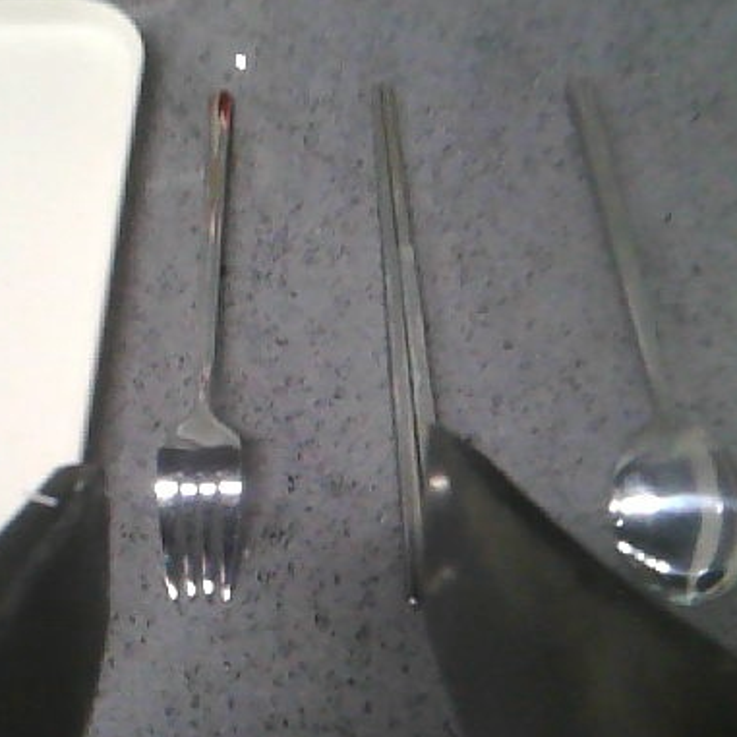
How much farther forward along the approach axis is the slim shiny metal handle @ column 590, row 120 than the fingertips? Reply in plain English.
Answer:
Something like 23.7cm.
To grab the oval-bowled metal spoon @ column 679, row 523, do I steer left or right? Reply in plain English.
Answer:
Easy: right.
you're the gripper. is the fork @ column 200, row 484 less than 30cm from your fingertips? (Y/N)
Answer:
Y
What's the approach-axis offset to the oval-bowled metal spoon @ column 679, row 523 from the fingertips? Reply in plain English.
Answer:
I'd say 12.4cm.
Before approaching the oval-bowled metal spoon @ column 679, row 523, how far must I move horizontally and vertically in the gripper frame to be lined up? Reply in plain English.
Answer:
It's 11.3cm right and 8.6cm down in the gripper's frame.
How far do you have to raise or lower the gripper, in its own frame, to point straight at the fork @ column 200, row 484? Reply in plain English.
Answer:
The up/down move of the end effector in its own frame that lines it up with the fork @ column 200, row 484 is 8.3cm down.
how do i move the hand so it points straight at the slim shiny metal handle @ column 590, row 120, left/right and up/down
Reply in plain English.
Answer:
The move is 11.5cm right and 0.1cm up.
